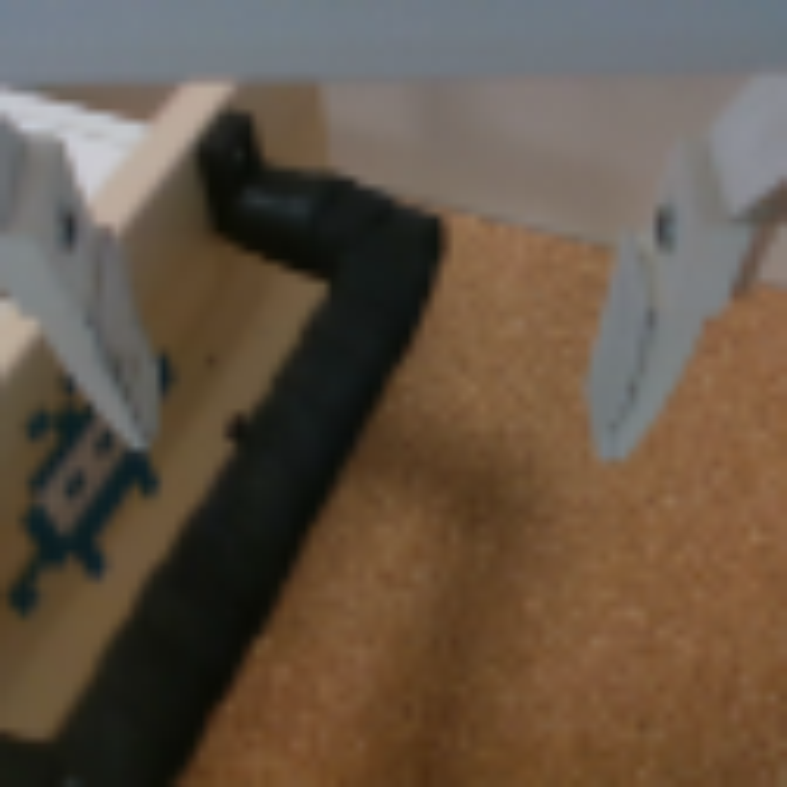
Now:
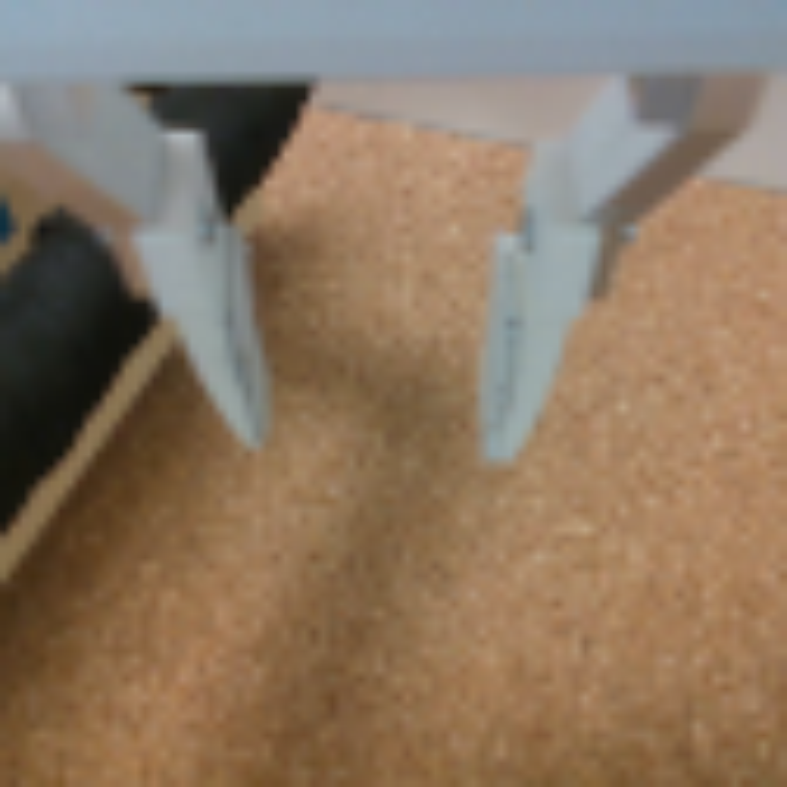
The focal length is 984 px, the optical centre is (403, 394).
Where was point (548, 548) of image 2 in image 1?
[607, 634]
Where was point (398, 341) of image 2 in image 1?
[469, 434]
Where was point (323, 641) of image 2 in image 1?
[415, 717]
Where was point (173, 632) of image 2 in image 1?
[286, 705]
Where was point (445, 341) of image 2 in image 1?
[511, 435]
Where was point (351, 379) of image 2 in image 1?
[429, 470]
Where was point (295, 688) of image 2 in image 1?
[393, 759]
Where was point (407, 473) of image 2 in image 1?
[482, 561]
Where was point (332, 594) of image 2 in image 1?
[421, 674]
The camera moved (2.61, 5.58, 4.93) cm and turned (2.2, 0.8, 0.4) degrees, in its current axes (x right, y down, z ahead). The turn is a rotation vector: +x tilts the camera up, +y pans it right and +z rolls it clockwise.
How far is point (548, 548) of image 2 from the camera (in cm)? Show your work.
In image 1: (607, 634)
Lens distortion: small
Corrected for the turn = (607, 634) rotated by (-2.2, -0.8, -0.4) degrees = (597, 672)
Shift in y = 672 - 548 = 124 px
Pixels from centre = 672 - 394 = 278 px
Depth = (focal length * move down - pixels from centre * move ahead) / shift = (984 * 5.58 - 278 * 4.93) / 124 = (5490.72 - 1370.54) / 124 = 4120.18 / 124 = 33.2 cm
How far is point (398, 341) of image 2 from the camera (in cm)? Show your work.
In image 1: (469, 434)
Lens distortion: small
Corrected for the turn = (469, 434) rotated by (-2.2, -0.8, -0.4) degrees = (456, 471)
Shift in y = 471 - 341 = 130 px
Pixels from centre = 471 - 394 = 77 px
Depth = (focal length * move down - pixels from centre * move ahead) / shift = (984 * 5.58 - 77 * 4.93) / 130 = (5490.72 - 379.61) / 130 = 5111.11 / 130 = 39.3 cm
